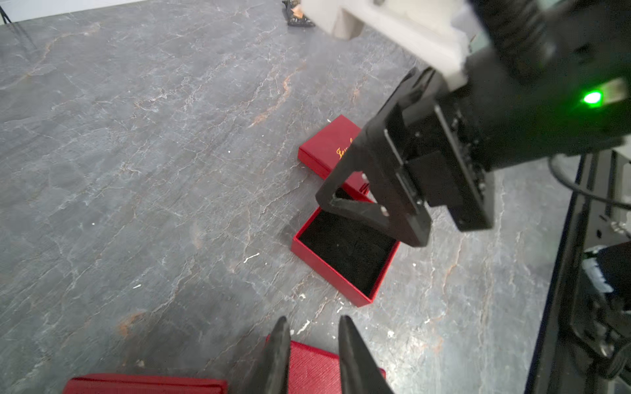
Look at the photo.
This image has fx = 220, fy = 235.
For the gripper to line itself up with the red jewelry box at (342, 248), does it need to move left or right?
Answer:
right
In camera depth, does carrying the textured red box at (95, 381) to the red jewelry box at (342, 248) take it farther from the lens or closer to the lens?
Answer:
farther
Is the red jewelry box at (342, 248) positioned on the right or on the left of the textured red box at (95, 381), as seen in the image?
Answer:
right
